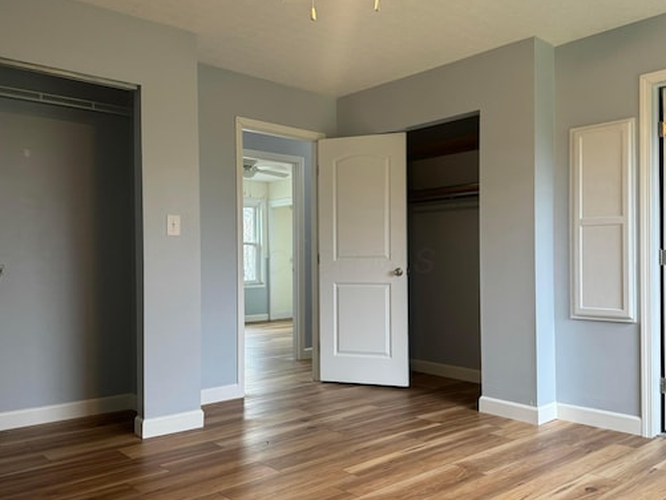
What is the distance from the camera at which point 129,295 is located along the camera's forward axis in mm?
4136

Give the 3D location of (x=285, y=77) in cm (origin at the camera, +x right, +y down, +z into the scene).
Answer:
(-37, -132, 448)

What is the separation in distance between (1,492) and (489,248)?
3018mm

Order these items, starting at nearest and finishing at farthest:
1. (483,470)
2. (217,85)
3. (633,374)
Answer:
(483,470)
(633,374)
(217,85)

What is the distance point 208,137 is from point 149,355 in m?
1.66

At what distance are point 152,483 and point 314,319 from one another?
2480mm

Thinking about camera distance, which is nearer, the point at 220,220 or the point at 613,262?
the point at 613,262

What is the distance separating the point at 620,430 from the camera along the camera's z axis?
3389 millimetres

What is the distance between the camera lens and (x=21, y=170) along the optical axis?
3.72 m

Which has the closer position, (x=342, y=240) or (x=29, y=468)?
(x=29, y=468)

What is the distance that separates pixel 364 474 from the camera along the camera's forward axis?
2.74 meters

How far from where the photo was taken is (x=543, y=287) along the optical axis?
3637 mm

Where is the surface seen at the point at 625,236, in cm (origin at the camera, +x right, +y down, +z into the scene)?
(174, -8, 339)

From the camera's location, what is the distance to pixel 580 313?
11.8ft

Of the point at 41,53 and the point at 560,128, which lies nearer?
the point at 41,53

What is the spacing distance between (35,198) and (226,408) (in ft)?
6.10

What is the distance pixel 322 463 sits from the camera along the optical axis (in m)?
2.89

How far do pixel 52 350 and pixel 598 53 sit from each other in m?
3.94

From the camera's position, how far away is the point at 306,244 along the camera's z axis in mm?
6173

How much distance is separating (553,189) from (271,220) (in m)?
7.35

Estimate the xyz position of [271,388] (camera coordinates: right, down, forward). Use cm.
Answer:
(-49, 112, 466)

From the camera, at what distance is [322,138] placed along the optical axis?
4.93m

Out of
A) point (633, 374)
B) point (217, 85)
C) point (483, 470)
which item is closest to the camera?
point (483, 470)
